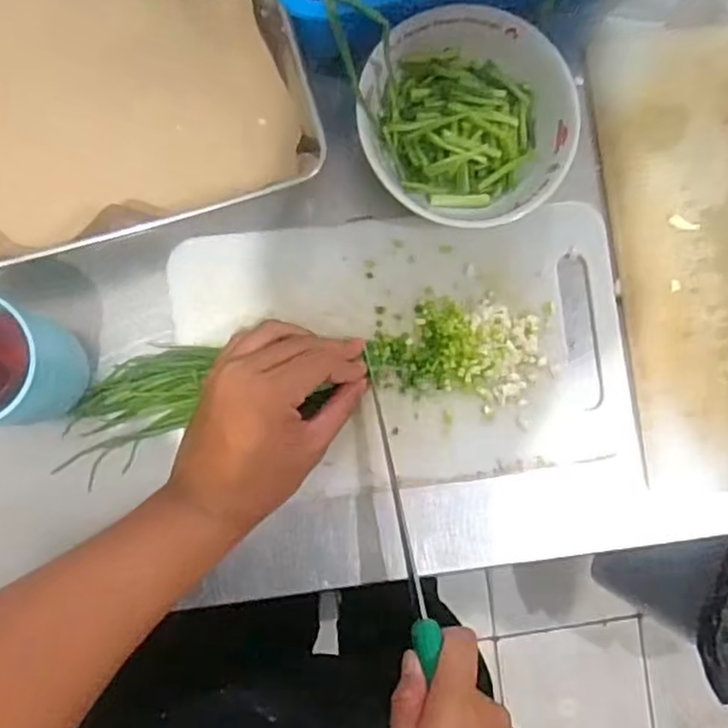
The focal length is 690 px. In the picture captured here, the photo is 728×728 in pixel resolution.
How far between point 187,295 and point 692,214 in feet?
1.244

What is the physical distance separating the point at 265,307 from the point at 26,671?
27.0cm

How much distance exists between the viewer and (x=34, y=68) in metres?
0.495

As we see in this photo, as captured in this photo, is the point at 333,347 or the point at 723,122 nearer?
the point at 333,347

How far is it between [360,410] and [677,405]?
0.239m

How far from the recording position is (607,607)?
1.373 meters

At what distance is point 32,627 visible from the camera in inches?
13.14

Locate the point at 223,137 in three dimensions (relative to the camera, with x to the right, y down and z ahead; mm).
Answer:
(-103, -165, 502)

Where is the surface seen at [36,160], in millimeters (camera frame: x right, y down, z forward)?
(-233, -145, 489)

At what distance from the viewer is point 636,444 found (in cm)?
51.3

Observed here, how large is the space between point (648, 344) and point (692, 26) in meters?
0.247

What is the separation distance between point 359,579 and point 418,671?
0.271 feet

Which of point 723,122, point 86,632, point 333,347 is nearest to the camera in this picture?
point 86,632

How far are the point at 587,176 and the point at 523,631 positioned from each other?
1.110 metres

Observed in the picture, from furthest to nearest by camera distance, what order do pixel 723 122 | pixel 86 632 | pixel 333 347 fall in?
pixel 723 122, pixel 333 347, pixel 86 632

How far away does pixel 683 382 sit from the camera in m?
0.516

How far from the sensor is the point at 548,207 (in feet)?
1.672

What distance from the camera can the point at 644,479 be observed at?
1.692ft

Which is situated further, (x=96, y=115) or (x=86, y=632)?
(x=96, y=115)

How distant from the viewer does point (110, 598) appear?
0.362 m

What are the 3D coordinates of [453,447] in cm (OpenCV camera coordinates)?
(6.5, 6.1, 50.2)

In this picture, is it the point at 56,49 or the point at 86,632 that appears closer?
the point at 86,632

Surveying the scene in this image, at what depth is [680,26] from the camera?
0.532 metres
